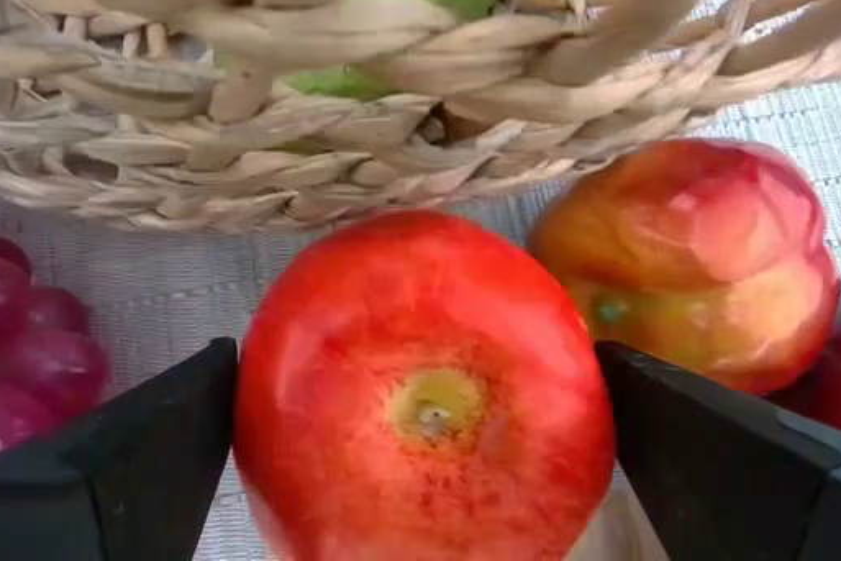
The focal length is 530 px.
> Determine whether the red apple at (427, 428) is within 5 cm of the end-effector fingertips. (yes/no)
Yes.
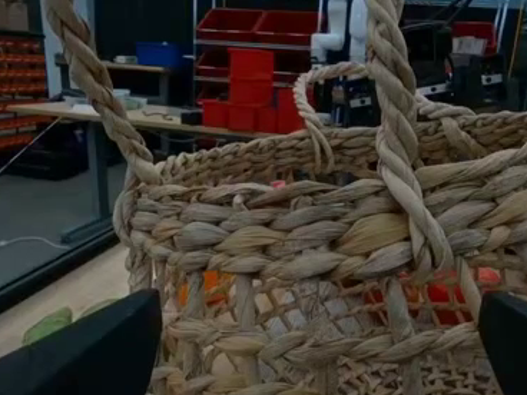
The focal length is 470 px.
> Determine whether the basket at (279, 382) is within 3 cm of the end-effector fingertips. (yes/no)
No.
